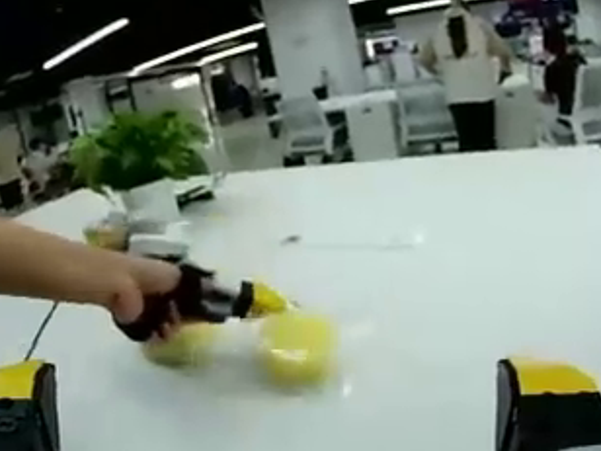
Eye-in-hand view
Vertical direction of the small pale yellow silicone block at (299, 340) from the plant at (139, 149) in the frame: down
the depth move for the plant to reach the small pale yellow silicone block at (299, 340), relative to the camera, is closer
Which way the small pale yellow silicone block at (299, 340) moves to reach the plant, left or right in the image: left.
